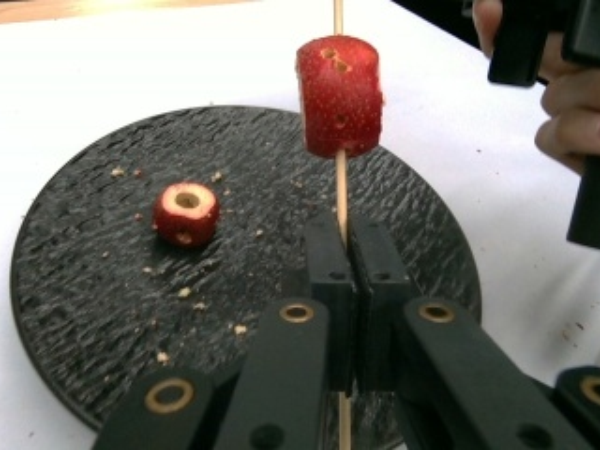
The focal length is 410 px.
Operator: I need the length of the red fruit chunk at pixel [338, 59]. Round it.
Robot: 1 inch
